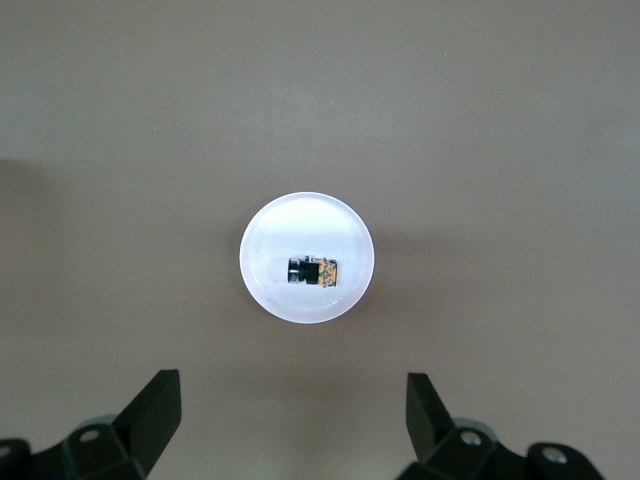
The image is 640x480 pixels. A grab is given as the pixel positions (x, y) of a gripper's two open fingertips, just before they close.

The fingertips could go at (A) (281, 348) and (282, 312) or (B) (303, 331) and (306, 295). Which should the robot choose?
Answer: B

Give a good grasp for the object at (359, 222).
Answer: [[303, 326], [305, 299]]

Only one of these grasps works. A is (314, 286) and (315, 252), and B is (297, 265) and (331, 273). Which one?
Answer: A

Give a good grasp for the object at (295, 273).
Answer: [[310, 287], [313, 250]]

